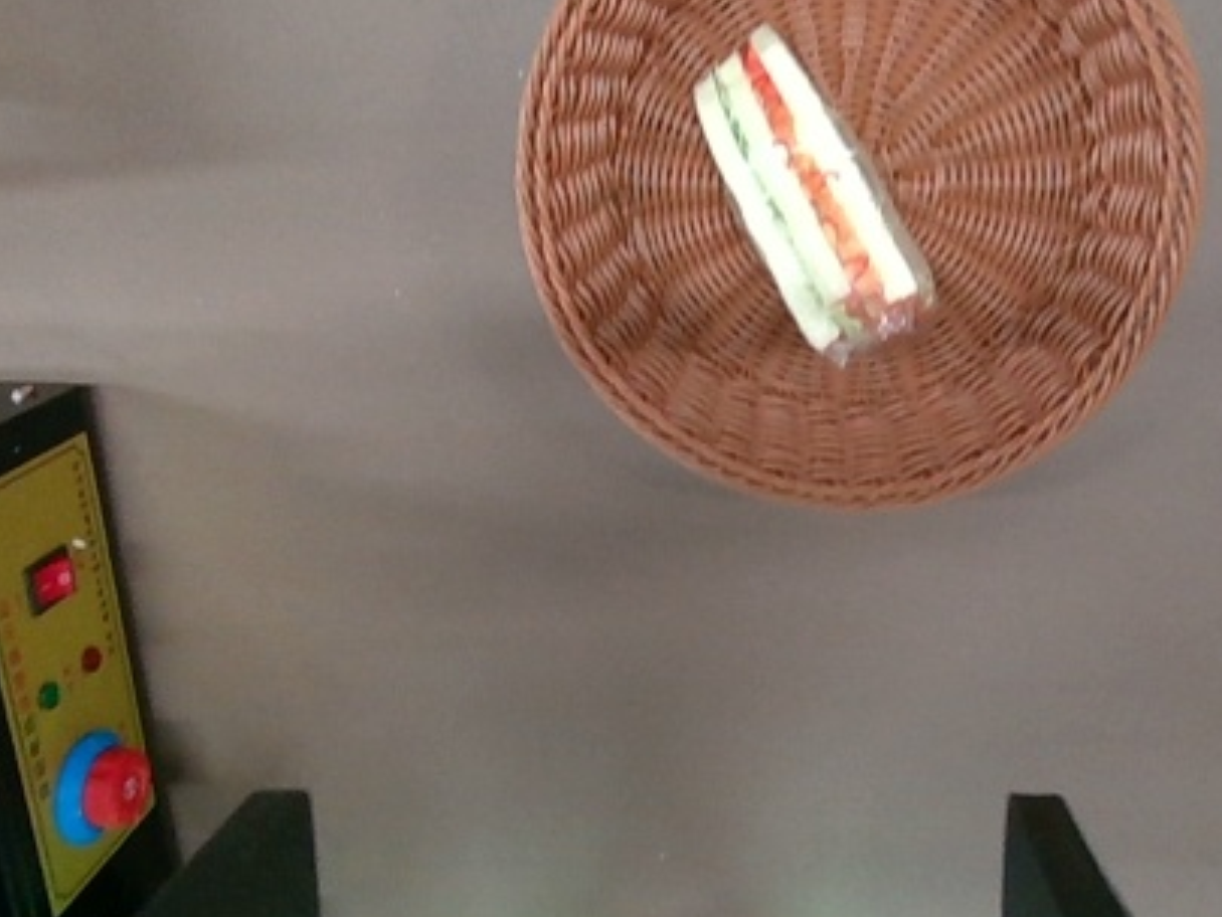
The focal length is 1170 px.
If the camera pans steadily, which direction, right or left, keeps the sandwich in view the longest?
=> right
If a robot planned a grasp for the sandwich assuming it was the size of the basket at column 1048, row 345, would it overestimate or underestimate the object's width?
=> overestimate
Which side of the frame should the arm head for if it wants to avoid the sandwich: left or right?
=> left
